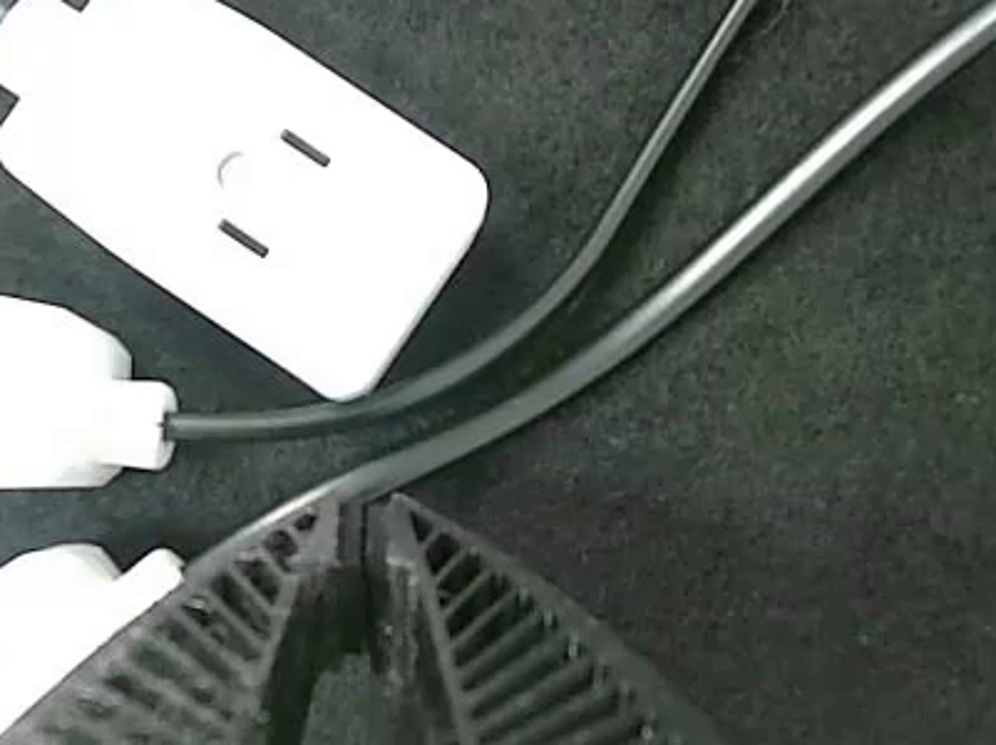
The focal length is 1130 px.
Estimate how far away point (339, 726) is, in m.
0.133
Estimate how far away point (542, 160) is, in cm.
13.7
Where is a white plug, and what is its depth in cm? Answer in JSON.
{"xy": [177, 127], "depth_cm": 12.2}
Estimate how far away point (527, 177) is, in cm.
13.7
